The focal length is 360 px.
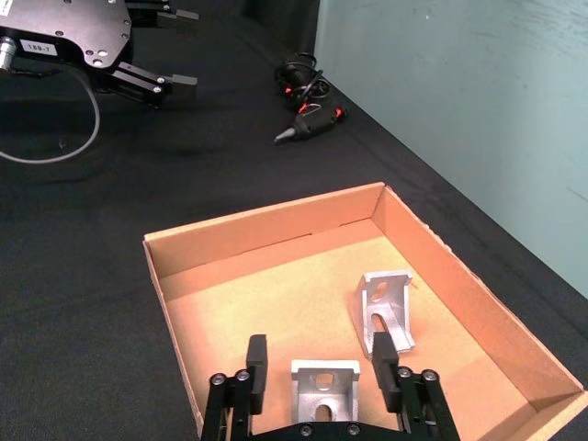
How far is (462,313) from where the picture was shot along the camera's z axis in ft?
0.89

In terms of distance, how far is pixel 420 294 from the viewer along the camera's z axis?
0.942 feet

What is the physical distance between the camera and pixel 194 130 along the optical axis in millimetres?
400

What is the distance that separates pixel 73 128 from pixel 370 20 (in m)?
0.72

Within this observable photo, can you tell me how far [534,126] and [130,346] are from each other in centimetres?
64.3

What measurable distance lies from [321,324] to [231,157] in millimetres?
204

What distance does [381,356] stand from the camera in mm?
146

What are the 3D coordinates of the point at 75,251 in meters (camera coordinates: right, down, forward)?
(-0.158, 0.022, 0.261)

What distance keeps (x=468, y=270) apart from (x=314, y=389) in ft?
0.47

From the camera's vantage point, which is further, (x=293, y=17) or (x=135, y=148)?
(x=293, y=17)

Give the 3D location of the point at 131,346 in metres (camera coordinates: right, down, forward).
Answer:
(-0.098, 0.077, 0.219)

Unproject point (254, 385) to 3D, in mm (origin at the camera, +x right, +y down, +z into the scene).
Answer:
(-14, 61, 135)

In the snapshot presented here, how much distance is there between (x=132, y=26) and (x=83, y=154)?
0.409 feet

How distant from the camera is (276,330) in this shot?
243 mm

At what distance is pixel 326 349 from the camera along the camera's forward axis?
24.0cm

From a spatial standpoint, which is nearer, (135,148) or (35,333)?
(35,333)

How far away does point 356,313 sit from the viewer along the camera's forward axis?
0.26 m

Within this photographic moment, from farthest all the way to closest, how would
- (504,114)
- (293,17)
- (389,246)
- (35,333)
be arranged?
(293,17), (504,114), (389,246), (35,333)

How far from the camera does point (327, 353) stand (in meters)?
0.24

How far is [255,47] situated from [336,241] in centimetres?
44.5

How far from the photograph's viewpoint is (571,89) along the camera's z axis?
51.9 cm

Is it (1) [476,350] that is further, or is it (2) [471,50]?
(2) [471,50]

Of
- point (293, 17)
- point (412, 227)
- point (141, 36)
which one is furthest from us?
point (293, 17)
